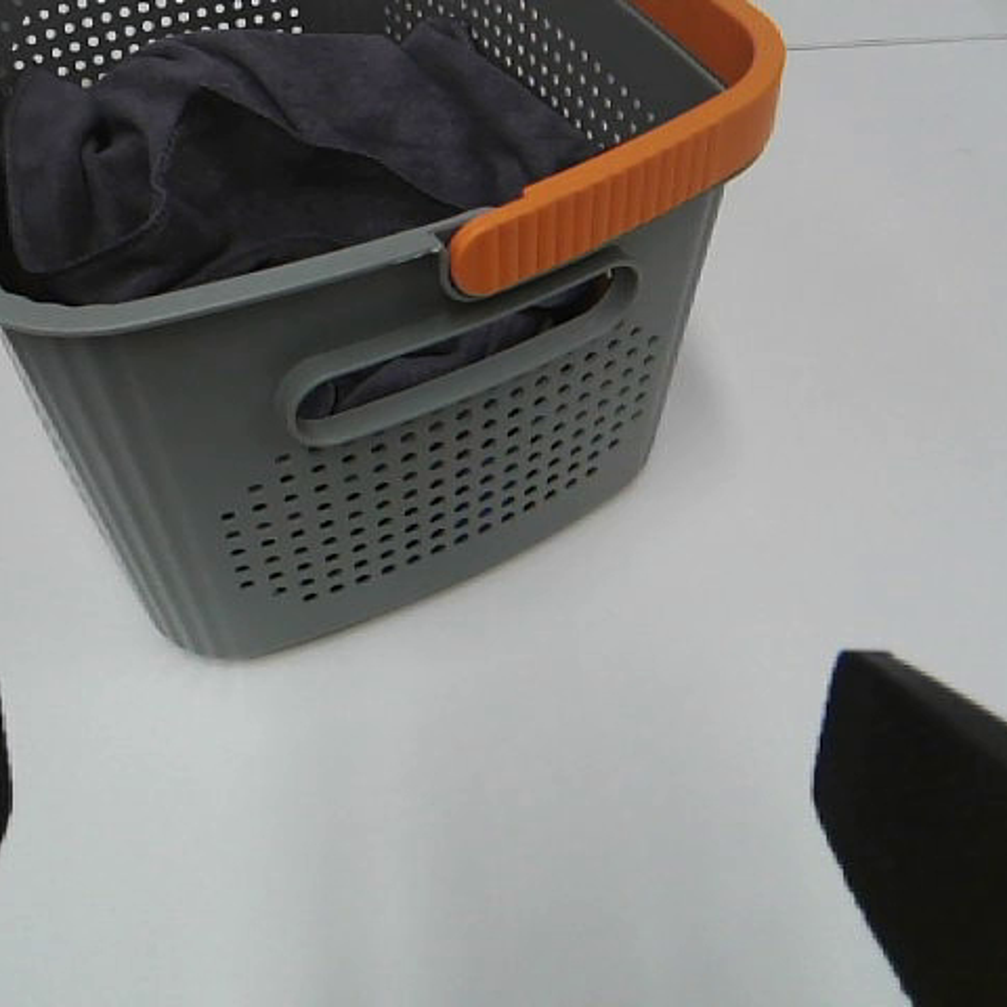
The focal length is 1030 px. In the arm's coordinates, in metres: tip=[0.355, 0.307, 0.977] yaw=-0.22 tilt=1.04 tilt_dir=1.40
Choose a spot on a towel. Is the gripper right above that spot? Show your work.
Towel: pixel (269, 150)
Where the gripper would land: below the picture
Error right in the picture ≈ -0.066 m
Error up in the picture ≈ 0.317 m
Picture right, in the arm's axes = (cos(yaw), sin(yaw)) = (cos(-0.22), sin(-0.22)) = (0.976, -0.218)
Picture up, in the arm's axes = (-sin(yaw), cos(yaw)) = (0.218, 0.976)
Move = error right × picture right + error up × picture up = -0.066 × (0.976, -0.218) + 0.317 × (0.218, 0.976) = (0.005, 0.324) m
Target = tip + move = (0.355, 0.307) + (0.005, 0.324) = (0.360, 0.631) m
Length of the move = √(0.005² + 0.324²) = 0.324 m
Lined up (within 0.02 m)? 0.324 ≥ 0.02, so no
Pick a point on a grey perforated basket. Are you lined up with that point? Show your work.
Grey perforated basket: pixel (439, 483)
Where the gripper would land: below the picture
Error right in the picture ≈ 0.001 m
Error up in the picture ≈ 0.166 m
Picture right, in the arm's axes = (cos(yaw), sin(yaw)) = (cos(-0.22), sin(-0.22)) = (0.976, -0.218)
Picture up, in the arm's axes = (-sin(yaw), cos(yaw)) = (0.218, 0.976)
Move = error right × picture right + error up × picture up = 0.001 × (0.976, -0.218) + 0.166 × (0.218, 0.976) = (0.037, 0.162) m
Target = tip + move = (0.355, 0.307) + (0.037, 0.162) = (0.392, 0.469) m
Length of the move = √(0.037² + 0.162²) = 0.166 m
Lined up (within 0.02 m)? 0.166 ≥ 0.02, so no
